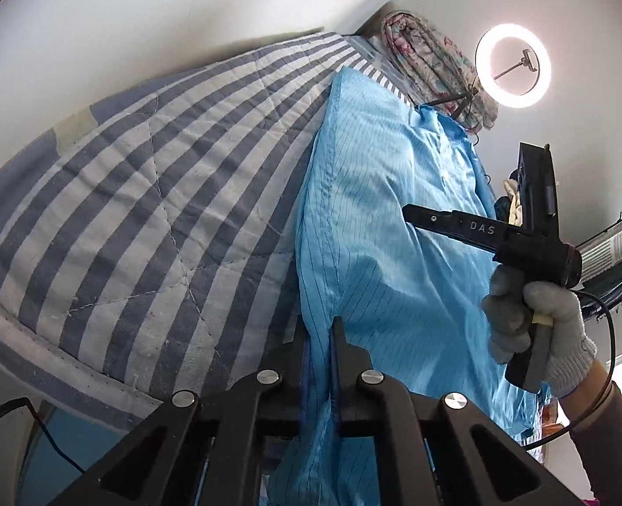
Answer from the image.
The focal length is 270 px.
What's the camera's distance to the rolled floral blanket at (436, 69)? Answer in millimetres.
1054mm
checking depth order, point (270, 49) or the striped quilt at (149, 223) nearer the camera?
the striped quilt at (149, 223)
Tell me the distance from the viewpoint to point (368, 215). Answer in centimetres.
22.5cm
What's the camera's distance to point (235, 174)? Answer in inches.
6.6in
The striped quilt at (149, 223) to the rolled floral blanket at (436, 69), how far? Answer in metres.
1.489m
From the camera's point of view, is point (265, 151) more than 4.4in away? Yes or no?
yes
